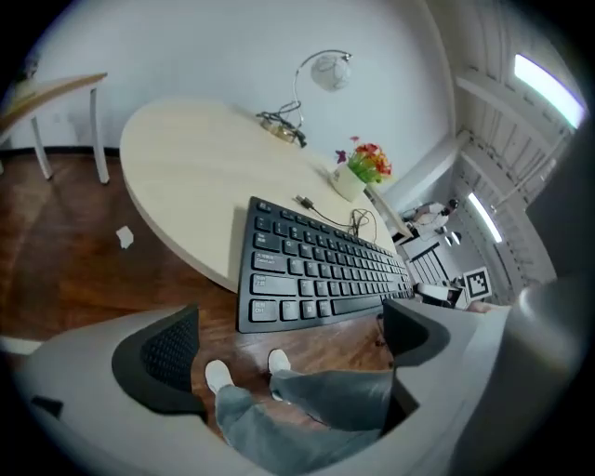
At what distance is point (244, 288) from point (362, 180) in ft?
1.45

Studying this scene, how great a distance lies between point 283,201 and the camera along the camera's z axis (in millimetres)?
207

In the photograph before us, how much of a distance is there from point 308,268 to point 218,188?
13.1 centimetres

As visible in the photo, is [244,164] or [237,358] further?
[237,358]

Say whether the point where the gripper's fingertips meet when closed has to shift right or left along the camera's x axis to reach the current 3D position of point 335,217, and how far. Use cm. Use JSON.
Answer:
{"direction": "right", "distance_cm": 7.5}

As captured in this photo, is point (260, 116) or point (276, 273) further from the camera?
point (260, 116)

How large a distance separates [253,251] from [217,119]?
0.40 metres

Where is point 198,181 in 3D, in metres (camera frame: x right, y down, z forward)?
(-0.106, -0.059, 0.131)

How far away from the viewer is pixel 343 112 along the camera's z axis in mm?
1062

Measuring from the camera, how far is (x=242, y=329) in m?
0.07

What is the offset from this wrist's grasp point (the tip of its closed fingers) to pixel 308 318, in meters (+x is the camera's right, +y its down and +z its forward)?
(0.002, 0.014, -0.006)

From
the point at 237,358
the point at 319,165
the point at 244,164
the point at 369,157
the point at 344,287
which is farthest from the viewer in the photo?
the point at 237,358

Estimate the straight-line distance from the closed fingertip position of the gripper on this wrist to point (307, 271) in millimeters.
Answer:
28

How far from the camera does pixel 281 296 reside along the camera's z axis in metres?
0.10

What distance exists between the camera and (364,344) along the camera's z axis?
3.589 ft

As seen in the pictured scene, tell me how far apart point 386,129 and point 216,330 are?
2.47 m

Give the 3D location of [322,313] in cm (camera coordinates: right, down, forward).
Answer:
(2.3, 6.9, 11.3)

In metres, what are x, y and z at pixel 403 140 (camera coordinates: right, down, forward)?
(1.508, -1.337, 1.460)

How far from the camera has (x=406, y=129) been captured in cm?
130.2

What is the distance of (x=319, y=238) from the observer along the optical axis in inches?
6.64

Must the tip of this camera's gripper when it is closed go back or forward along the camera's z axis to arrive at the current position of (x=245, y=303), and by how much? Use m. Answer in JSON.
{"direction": "back", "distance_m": 0.024}

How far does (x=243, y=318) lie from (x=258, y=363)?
902mm

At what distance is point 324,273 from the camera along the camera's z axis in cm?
14.0

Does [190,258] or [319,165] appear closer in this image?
[190,258]

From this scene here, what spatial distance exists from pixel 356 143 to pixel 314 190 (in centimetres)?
161.7

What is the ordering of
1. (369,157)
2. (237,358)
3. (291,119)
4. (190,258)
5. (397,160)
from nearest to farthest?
(190,258) < (369,157) < (237,358) < (291,119) < (397,160)

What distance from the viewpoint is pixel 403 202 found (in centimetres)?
244.8
